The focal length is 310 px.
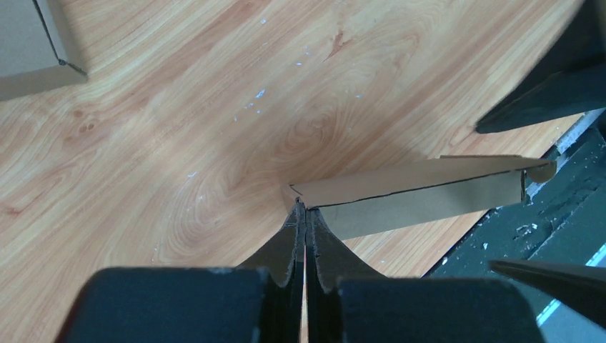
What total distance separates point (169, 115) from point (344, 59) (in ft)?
0.46

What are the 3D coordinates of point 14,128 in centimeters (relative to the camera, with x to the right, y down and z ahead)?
(-19.4, -3.1, 20.1)

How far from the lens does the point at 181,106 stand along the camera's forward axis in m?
0.22

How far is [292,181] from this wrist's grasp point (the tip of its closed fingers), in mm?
97

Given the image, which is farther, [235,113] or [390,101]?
[390,101]

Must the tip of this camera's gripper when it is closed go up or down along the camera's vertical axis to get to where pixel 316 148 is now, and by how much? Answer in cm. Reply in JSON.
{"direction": "up", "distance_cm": 3.8}

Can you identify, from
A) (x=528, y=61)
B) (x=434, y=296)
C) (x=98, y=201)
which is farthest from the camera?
(x=528, y=61)

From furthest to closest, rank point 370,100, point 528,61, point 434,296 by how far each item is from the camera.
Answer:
point 528,61 > point 370,100 > point 434,296

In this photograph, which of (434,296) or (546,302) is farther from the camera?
(546,302)

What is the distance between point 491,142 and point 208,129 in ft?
0.81

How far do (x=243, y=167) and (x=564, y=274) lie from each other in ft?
0.64

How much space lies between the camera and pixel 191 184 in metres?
0.23

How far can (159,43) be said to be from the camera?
0.709ft

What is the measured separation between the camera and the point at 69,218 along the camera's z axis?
0.698 ft

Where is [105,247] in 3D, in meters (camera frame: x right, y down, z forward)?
(-0.145, 0.052, 0.219)

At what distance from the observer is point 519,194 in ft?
0.55

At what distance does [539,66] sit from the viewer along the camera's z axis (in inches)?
5.23

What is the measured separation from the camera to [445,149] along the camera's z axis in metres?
0.27

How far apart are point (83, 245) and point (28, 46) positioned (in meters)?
0.13

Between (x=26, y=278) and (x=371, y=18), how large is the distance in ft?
1.04

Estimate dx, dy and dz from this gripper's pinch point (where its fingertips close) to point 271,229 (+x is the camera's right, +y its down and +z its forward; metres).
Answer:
(-0.028, 0.026, 0.094)

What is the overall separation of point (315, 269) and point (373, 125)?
7.74 inches

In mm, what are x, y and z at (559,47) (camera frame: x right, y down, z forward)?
(100, -51, 122)

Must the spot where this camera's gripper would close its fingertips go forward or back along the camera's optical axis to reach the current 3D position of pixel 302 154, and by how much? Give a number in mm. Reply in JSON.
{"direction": "forward", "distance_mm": 95}

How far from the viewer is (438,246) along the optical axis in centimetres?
27.7

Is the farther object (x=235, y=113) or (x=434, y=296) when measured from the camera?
(x=235, y=113)

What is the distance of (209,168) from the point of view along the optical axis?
230 millimetres
